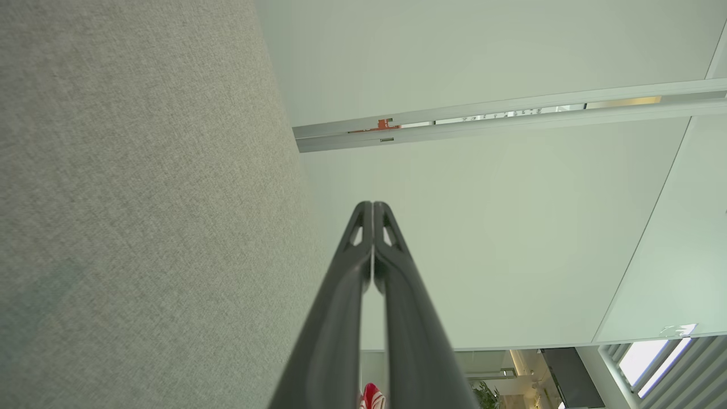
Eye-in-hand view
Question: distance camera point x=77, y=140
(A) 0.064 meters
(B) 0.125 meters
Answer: B

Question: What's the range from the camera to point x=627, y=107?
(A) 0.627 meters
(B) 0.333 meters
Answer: A

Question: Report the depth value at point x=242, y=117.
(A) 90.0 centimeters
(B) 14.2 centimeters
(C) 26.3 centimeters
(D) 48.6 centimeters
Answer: C

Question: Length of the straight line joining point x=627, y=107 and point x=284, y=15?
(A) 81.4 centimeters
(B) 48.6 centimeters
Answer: A

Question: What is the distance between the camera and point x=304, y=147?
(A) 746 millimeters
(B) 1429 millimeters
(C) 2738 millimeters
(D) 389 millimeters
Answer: A

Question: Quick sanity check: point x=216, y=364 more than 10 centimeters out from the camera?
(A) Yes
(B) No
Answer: A

